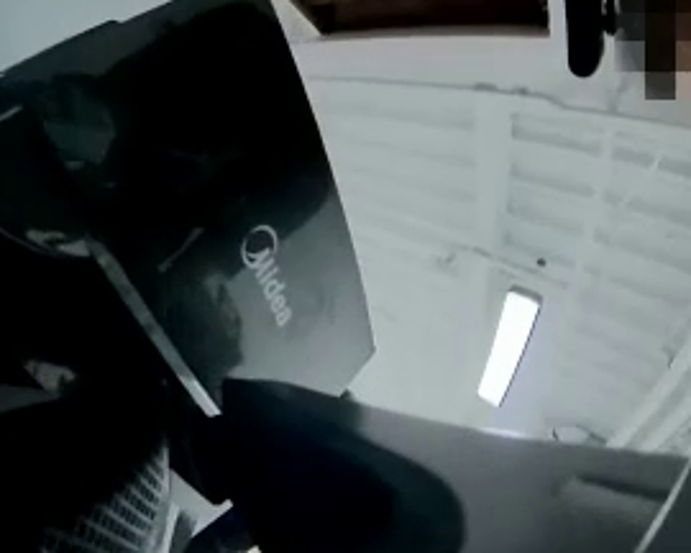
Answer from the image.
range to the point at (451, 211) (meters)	2.76
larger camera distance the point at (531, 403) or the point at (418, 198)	point at (531, 403)
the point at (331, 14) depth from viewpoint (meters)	1.98
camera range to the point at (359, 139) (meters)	2.77
